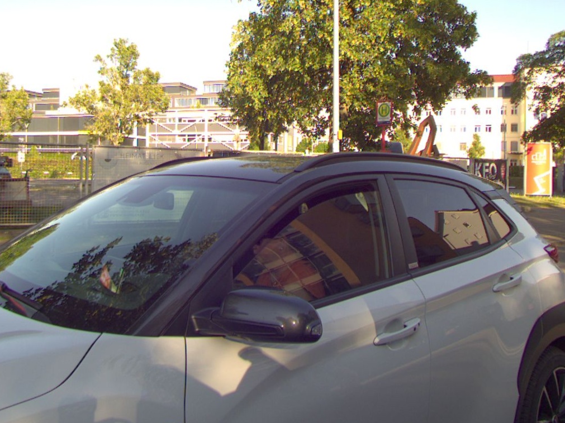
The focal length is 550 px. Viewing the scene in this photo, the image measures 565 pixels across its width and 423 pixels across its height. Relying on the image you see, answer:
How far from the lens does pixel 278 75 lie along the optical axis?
63.9 ft

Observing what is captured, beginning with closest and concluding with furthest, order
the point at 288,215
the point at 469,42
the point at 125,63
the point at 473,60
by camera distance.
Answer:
the point at 288,215 < the point at 469,42 < the point at 473,60 < the point at 125,63

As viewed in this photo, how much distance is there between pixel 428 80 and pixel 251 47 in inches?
244

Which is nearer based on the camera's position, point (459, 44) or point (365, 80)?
point (459, 44)

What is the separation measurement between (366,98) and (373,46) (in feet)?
9.36

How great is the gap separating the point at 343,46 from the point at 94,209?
1304 cm

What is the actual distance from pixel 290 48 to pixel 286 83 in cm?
214

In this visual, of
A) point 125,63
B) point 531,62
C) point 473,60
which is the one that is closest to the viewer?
point 473,60

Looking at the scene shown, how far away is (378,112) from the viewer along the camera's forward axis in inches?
573

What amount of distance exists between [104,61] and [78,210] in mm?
29994

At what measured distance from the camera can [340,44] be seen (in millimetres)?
14594

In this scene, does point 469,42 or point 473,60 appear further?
point 473,60

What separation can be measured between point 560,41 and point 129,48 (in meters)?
31.5

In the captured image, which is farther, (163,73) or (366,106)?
(163,73)

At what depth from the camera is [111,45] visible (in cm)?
3075

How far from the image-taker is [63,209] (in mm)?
2628

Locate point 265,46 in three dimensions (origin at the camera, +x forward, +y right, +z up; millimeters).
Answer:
(16818, -532, 4877)

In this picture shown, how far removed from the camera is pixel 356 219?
371cm

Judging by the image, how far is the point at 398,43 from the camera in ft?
51.9

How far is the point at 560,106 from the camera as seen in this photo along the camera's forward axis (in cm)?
4126

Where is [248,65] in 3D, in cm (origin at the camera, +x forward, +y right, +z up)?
(1691, -105, 435)

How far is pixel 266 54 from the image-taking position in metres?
16.0

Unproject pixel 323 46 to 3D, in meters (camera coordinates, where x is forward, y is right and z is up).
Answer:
(16.92, 1.21, 4.86)
